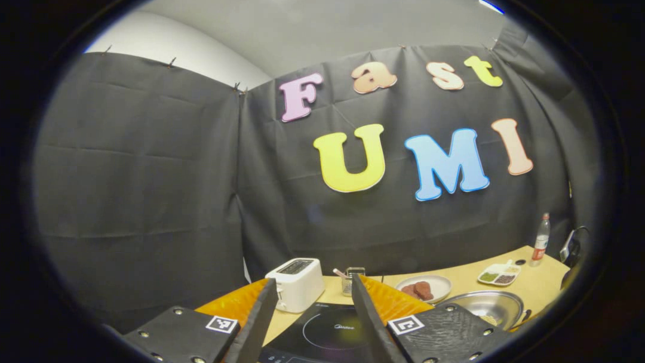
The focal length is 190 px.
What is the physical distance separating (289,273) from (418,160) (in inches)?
29.87

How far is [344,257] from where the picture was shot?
86.3 centimetres

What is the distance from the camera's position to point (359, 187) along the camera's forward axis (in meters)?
0.872

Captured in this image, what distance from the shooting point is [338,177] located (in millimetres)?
912

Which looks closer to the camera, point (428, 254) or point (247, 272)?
point (428, 254)

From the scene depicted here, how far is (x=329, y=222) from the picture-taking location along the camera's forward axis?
905 mm

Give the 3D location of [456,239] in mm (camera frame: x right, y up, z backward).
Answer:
(626, -301, -690)

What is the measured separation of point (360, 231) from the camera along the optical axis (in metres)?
0.854

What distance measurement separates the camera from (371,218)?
2.776ft

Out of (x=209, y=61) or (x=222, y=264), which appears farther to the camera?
(x=209, y=61)

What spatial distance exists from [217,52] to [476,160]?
106.17 inches

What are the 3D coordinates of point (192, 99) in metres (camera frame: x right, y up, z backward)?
(-0.825, 0.607, -0.912)

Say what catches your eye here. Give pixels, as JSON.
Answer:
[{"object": "cooktop", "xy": [324, 338]}, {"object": "pot", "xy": [485, 306]}]

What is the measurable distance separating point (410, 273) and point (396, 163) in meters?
0.581

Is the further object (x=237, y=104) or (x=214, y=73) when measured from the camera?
(x=214, y=73)

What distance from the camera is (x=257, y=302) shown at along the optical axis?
10.0cm

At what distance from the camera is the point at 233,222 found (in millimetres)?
979

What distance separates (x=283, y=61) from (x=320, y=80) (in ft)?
5.903
